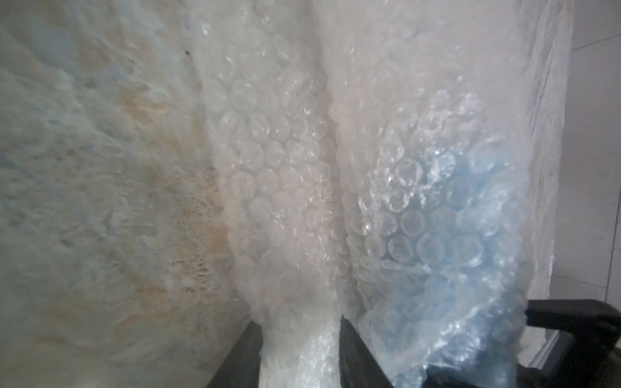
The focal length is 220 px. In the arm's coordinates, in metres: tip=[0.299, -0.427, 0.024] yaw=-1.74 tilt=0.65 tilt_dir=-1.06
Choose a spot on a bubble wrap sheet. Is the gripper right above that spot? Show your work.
Bubble wrap sheet: at (415, 113)
Going straight down, the gripper lands at: (299, 316)
Offset right in the picture ≈ 0.024 m
Offset up in the picture ≈ 0.078 m
Picture right, in the arm's axes = (cos(yaw), sin(yaw)) = (cos(-1.74), sin(-1.74)) = (-0.168, -0.986)
Picture up, in the arm's axes = (-sin(yaw), cos(yaw)) = (0.986, -0.168)
Move = offset right × picture right + offset up × picture up = 0.024 × (-0.168, -0.986) + 0.078 × (0.986, -0.168) = (0.073, -0.037) m
Goal = tip + move = (0.299, -0.427) + (0.073, -0.037) = (0.372, -0.464) m
Distance to move = √(0.073² + (-0.037)²) = 0.082 m
Lined up (within 0.02 m)? 0.082 ≥ 0.02, so no
